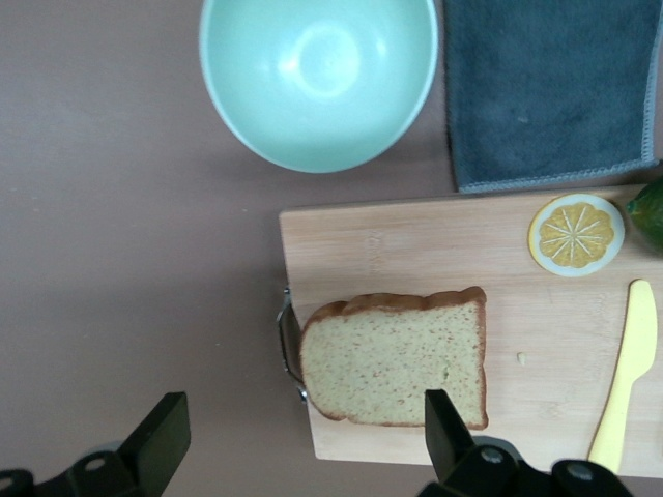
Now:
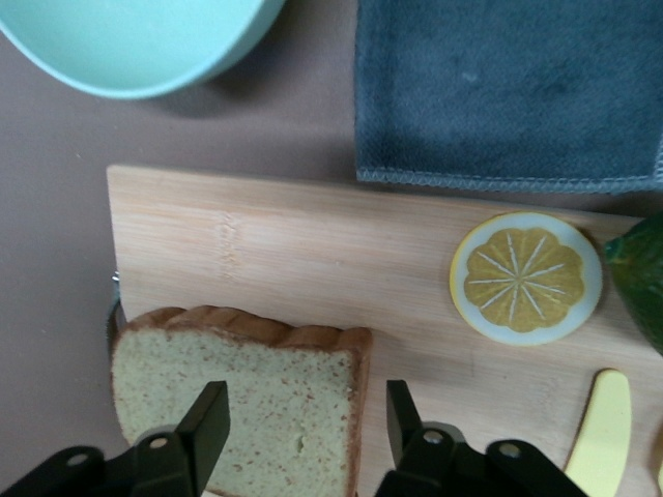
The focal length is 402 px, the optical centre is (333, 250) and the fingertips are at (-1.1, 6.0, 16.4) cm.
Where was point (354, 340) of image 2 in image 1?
[476, 293]
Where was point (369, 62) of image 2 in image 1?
[460, 121]
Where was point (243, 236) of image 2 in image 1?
[386, 243]
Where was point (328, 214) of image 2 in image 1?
[444, 218]
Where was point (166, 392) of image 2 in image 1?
[344, 360]
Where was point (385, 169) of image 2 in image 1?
[479, 183]
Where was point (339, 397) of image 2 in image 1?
[470, 333]
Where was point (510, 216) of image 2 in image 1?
[562, 198]
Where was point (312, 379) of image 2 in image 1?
[451, 325]
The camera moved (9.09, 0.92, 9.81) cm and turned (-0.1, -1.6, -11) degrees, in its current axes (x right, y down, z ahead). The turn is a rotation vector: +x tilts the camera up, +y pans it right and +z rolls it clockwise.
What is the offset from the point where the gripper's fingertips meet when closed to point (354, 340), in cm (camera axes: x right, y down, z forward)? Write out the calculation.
In image 1: (476, 293)
Lens distortion: small
Without the rotation = (476, 293) rotated by (0.1, 1.6, 11) degrees = (478, 321)
Parallax in x = 478 - 354 = 124 px
Pixels from centre = 478 - 333 = 145 px
Depth = (focal length * move right - pixels from centre * move ahead) / parallax = (402 * 9.09 - 145 * 9.81) / 124 = (3654.18 - 1422.45) / 124 = 2231.73 / 124 = 18.0 cm
Right of the camera = (x - centre x) * depth / focal length = (354 - 333) * 18.0 / 402 = 0.9 cm
Down from the camera = (y - centre y) * depth / focal length = (340 - 250) * 18.0 / 402 = 4.0 cm
From the fingertips = (right, down, depth) - fingertips = (0.9, 4.0, 18.0) - (-1.1, 6.0, 16.4) = (2.0, -2.0, 1.6) cm
Between the fingers? no
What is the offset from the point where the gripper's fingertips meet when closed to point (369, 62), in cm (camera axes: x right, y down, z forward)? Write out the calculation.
In image 1: (460, 121)
Lens distortion: small
Without the rotation = (460, 121) rotated by (0.1, 1.6, 11) degrees = (495, 147)
Parallax in x = 495 - 369 = 126 px
Pixels from centre = 495 - 333 = 162 px
Depth = (focal length * move right - pixels from centre * move ahead) / parallax = (402 * 9.09 - 162 * 9.81) / 126 = (3654.18 - 1589.22) / 126 = 2064.96 / 126 = 16.4 cm
Right of the camera = (x - centre x) * depth / focal length = (369 - 333) * 16.4 / 402 = 1.5 cm
Down from the camera = (y - centre y) * depth / focal length = (62 - 250) * 16.4 / 402 = -7.7 cm
From the fingertips = (right, down, depth) - fingertips = (1.5, -7.7, 16.4) - (-1.1, 6.0, 16.4) = (2.6, -13.7, 0.0) cm
Between the fingers? no
